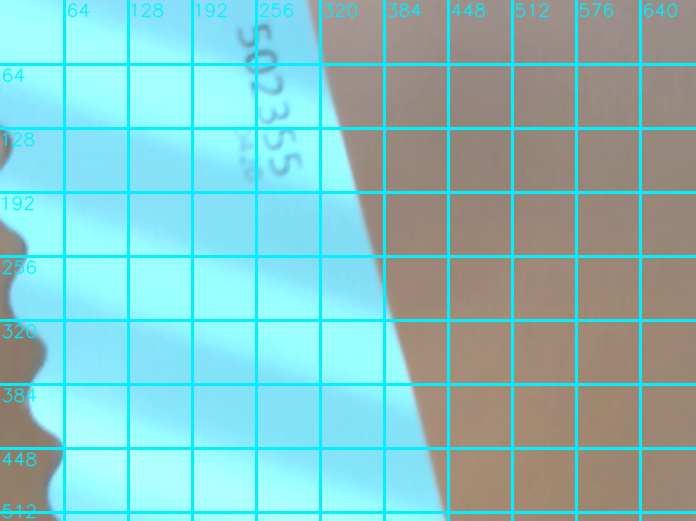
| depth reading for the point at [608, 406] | 148 millimeters |
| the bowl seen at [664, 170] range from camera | 162 millimeters |
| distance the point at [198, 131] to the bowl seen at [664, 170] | 76 millimeters |
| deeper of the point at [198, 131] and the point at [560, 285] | The point at [560, 285] |
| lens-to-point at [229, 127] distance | 114 millimeters |
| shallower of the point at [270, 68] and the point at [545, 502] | The point at [270, 68] |
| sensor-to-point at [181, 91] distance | 114 millimeters |
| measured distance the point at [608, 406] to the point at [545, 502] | 15 millimeters |
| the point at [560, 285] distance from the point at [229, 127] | 76 millimeters |
